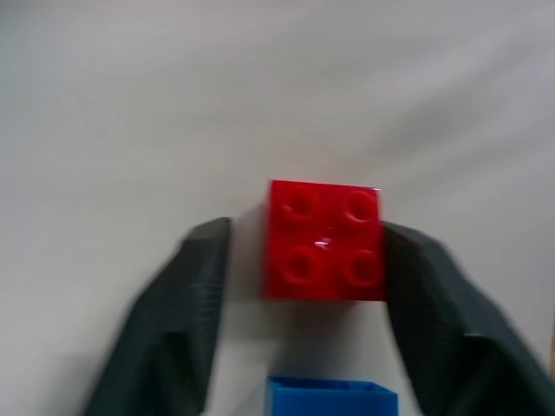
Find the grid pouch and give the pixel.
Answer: not in the image
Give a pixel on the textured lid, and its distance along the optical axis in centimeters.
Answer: not in the image
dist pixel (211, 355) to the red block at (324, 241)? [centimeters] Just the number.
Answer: 3.9
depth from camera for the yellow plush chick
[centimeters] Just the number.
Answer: not in view
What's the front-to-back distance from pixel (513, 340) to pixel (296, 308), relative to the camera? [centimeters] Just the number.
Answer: 3.9
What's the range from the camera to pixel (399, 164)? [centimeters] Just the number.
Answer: 11.7
